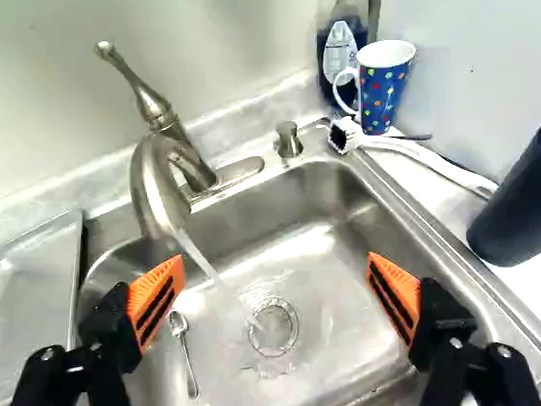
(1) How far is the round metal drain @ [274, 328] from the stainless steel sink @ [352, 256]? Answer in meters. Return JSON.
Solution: {"value_m": 0.237}
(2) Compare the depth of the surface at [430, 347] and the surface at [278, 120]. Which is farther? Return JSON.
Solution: {"value": "surface at [278, 120]"}
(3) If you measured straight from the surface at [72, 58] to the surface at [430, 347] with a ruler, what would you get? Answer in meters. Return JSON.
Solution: {"value_m": 0.529}
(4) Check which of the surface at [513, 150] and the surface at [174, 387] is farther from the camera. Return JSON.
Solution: {"value": "surface at [174, 387]"}
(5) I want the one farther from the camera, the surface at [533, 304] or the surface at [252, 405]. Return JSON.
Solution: {"value": "surface at [252, 405]"}
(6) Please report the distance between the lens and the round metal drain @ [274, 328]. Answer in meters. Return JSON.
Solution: {"value_m": 0.503}
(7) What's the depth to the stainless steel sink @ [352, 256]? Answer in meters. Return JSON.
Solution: {"value_m": 0.533}
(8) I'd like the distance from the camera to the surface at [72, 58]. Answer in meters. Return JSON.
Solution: {"value_m": 0.348}
